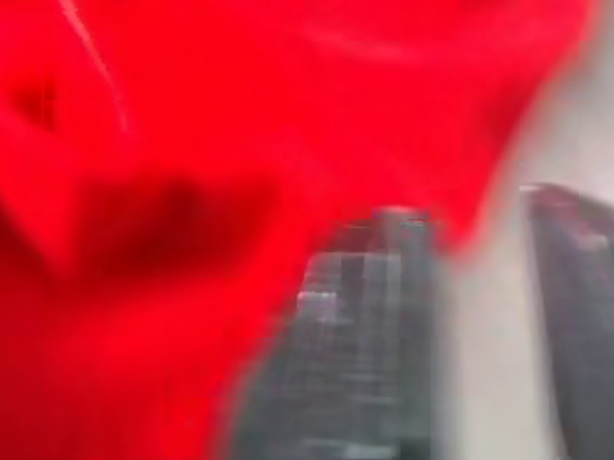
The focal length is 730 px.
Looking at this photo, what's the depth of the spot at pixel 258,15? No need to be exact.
Maybe 16 centimetres.
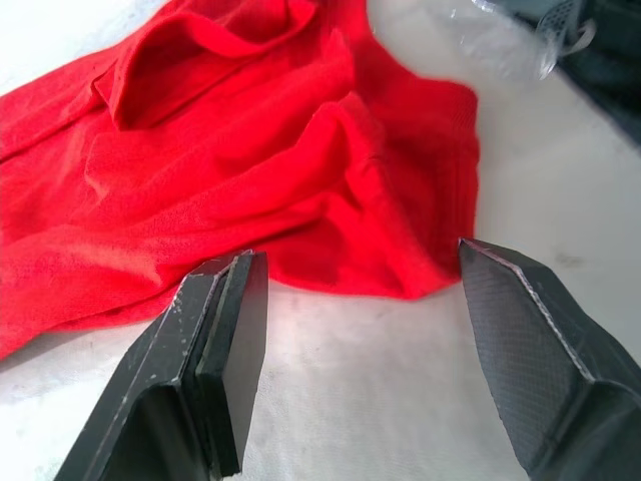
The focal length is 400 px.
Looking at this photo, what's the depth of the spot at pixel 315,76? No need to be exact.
Maybe 14 centimetres.
